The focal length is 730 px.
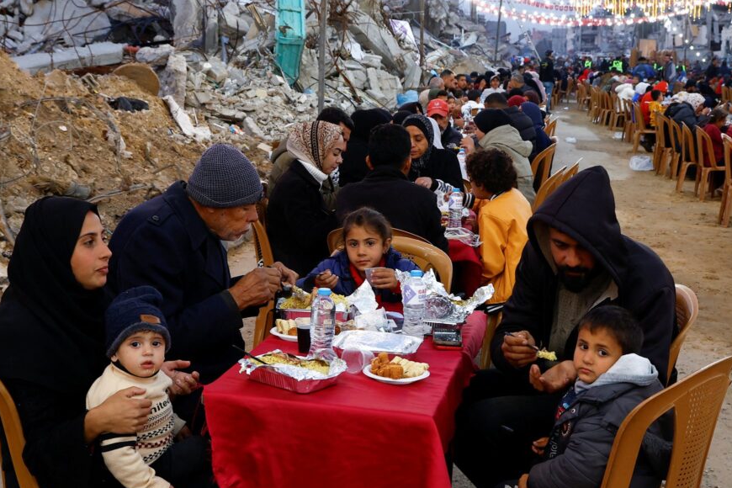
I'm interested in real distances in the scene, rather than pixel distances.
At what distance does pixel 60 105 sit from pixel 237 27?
24.7 ft

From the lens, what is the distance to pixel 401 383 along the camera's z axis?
2.49m

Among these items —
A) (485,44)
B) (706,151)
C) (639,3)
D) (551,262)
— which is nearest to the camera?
(551,262)

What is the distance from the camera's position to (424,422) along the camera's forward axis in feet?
7.39

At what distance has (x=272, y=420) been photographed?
7.86 feet

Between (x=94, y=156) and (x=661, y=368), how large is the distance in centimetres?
764

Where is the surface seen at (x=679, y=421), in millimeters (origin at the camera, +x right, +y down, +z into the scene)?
(924, 525, 2148)

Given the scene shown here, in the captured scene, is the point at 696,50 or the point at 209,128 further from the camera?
the point at 696,50

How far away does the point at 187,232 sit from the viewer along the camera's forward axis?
9.78ft

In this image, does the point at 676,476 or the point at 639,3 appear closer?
the point at 676,476

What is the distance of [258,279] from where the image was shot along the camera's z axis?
3150mm

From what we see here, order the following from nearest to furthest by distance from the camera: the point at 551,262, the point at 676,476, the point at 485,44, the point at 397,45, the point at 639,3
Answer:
1. the point at 676,476
2. the point at 551,262
3. the point at 397,45
4. the point at 639,3
5. the point at 485,44

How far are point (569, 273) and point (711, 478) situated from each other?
170cm

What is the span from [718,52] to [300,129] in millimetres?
49393

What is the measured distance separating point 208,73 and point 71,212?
12122mm

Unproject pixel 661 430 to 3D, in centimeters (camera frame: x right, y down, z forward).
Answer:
(93, 59, 230)

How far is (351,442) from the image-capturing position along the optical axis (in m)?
2.34

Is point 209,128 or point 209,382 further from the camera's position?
point 209,128

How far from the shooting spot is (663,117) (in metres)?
12.3

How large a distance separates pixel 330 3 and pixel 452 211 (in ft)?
47.5

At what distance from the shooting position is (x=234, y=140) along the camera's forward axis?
453 inches

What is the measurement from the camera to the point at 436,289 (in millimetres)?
3127

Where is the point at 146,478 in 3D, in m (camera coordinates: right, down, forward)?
(-0.70, 0.75, 2.33)
